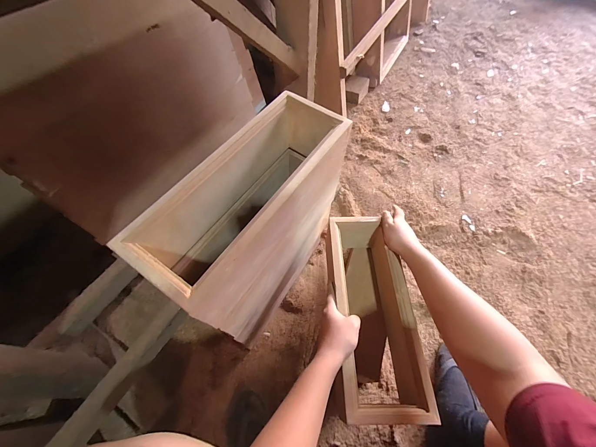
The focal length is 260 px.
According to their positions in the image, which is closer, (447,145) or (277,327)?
(277,327)

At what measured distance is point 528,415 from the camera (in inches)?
10.14

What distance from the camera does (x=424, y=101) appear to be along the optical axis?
49.96 inches

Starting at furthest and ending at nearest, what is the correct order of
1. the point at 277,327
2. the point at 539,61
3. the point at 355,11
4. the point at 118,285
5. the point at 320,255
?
1. the point at 539,61
2. the point at 355,11
3. the point at 320,255
4. the point at 277,327
5. the point at 118,285

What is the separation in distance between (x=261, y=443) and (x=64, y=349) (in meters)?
0.533

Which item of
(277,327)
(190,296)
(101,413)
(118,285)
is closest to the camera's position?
(190,296)

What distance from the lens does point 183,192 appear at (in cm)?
37.3

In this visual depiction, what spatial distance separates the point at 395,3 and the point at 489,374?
133.8 centimetres

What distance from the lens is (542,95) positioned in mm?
1324

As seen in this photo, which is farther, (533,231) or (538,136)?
(538,136)

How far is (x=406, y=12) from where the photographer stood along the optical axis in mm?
1341

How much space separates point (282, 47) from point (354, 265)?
1.754ft

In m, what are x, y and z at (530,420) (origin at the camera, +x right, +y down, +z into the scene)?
(0.230, 0.195, 0.253)

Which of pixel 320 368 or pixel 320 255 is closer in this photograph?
pixel 320 368

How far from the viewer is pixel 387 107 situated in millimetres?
1227

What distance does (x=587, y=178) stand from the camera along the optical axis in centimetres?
102.5

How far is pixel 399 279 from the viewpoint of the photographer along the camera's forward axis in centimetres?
53.2

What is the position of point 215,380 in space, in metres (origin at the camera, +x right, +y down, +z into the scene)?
(-0.214, 0.409, 0.664)

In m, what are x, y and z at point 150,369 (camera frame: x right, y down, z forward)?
(-0.367, 0.364, 0.637)

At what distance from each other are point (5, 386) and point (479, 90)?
1988mm

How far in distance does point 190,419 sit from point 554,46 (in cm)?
254.0

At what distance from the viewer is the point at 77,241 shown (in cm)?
95.3

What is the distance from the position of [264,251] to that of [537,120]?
1516 mm
